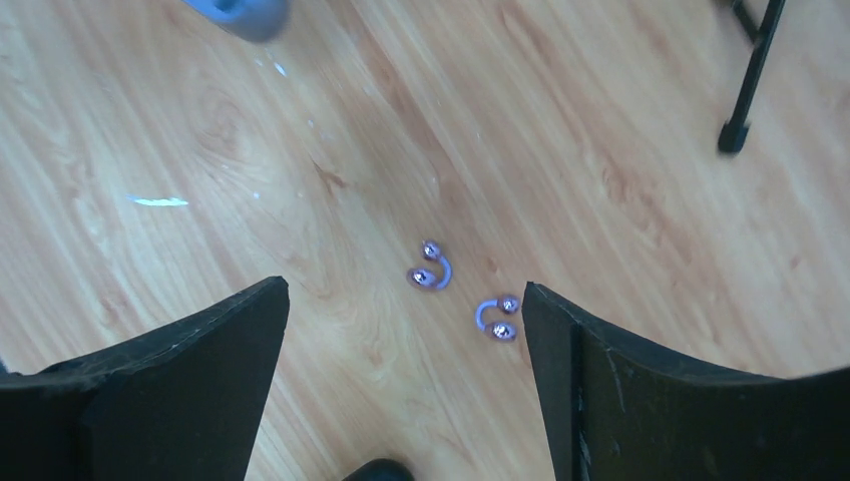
[request] Measure the gap from the fingertips to the shiny purple earbud @ (423, 278).
[reply] Looks like 10.9 cm.
